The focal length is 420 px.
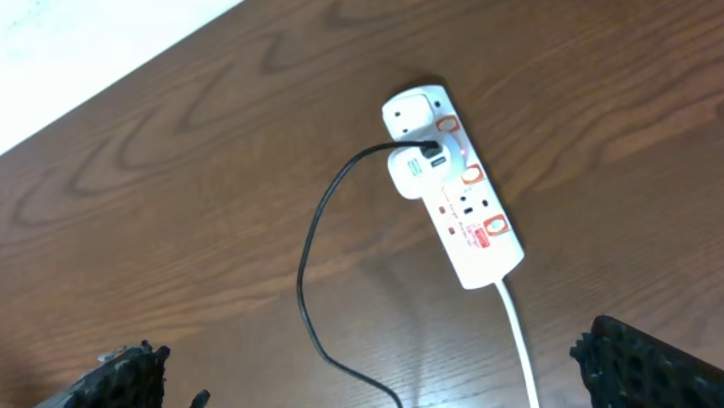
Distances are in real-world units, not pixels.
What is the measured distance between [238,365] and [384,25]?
424 millimetres

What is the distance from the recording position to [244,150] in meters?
0.507

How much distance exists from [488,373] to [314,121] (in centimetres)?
32.6

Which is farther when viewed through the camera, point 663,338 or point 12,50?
point 12,50

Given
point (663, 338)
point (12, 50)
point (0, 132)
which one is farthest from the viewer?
point (0, 132)

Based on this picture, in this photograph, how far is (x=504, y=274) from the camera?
39.7 centimetres

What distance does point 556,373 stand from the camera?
0.402m

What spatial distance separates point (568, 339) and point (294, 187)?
12.73 inches

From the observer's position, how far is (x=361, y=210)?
0.464 metres

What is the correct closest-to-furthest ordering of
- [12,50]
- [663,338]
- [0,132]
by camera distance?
1. [663,338]
2. [12,50]
3. [0,132]

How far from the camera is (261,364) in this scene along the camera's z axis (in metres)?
0.486

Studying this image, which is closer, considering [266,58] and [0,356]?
[266,58]

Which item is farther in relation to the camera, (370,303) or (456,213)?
(370,303)

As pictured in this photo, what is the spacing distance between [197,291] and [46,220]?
0.881 ft

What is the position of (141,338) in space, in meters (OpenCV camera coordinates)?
(-0.284, 0.173, 0.533)

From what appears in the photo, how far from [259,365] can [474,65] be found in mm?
409

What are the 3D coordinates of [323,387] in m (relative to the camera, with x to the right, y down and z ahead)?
(-0.043, 0.204, 0.464)

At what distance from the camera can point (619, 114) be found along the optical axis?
403mm

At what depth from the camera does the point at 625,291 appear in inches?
15.39

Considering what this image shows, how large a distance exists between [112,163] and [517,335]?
21.24 inches

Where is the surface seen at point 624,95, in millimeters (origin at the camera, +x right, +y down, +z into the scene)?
(248, -102, 402)

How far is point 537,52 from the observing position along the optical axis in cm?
42.5

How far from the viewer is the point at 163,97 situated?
0.543 m
